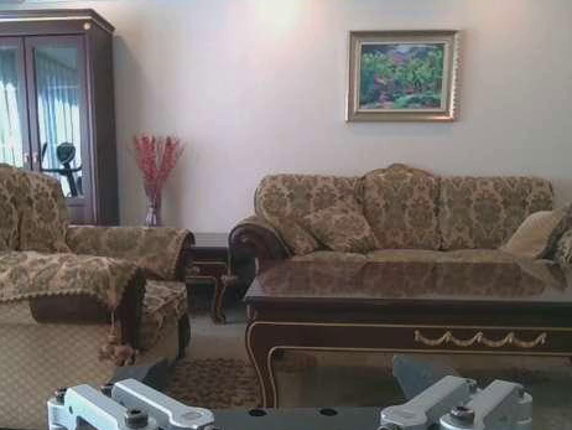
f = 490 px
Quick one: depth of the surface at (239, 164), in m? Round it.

Around 3.9 metres

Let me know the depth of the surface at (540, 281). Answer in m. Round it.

Around 2.1 metres

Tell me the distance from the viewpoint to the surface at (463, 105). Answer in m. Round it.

Around 3.8 metres

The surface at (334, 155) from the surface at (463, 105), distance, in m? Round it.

Around 1.0 metres

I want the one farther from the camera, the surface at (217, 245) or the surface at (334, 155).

The surface at (334, 155)

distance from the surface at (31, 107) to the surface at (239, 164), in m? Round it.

Around 1.6 metres

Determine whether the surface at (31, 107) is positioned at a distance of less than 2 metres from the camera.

No

